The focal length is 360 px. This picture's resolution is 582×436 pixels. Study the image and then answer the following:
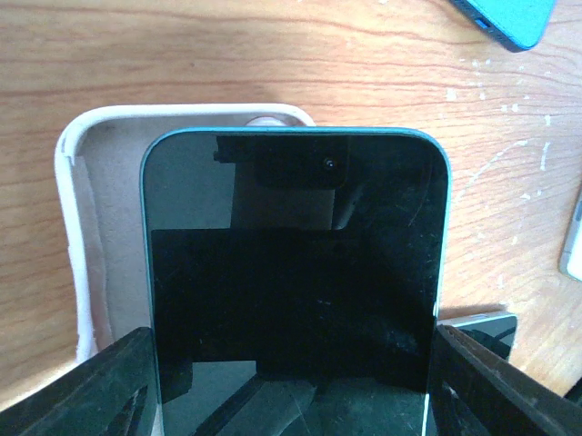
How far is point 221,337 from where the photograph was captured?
0.293 ft

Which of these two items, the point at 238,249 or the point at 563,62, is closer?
the point at 238,249

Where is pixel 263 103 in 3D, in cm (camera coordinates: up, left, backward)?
(3.8, 0.8, -11.7)

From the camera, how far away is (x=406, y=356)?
9.1cm

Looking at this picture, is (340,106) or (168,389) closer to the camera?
(168,389)

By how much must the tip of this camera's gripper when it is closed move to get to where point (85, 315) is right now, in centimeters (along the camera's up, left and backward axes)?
(0.8, 5.7, -0.2)

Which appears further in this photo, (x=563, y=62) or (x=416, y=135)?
(x=563, y=62)

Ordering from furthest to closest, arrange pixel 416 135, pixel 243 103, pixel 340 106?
pixel 340 106, pixel 243 103, pixel 416 135

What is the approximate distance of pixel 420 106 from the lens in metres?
0.160

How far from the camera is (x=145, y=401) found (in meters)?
0.087

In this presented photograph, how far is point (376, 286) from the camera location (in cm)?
8.8

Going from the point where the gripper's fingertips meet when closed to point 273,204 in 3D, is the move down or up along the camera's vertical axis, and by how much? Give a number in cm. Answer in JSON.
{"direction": "up", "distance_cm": 3.8}

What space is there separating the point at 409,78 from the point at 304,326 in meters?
0.119

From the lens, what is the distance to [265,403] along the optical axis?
92 mm

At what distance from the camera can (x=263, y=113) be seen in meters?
0.112

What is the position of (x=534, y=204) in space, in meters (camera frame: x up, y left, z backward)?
(0.010, -0.169, -0.241)

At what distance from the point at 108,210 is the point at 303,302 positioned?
0.058 metres

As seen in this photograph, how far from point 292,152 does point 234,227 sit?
0.022 meters

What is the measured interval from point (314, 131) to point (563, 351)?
1.233ft

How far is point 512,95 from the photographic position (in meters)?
0.202

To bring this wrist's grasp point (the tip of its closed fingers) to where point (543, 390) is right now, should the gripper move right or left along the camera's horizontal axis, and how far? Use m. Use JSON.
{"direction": "right", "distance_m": 0.042}

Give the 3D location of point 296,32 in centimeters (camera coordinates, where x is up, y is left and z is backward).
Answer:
(6.3, -0.3, -11.9)

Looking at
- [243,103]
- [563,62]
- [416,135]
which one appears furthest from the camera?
[563,62]

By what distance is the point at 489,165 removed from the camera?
20.1 cm

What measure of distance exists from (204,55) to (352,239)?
2.71 inches

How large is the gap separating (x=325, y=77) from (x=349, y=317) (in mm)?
86

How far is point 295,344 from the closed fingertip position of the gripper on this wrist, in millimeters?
6
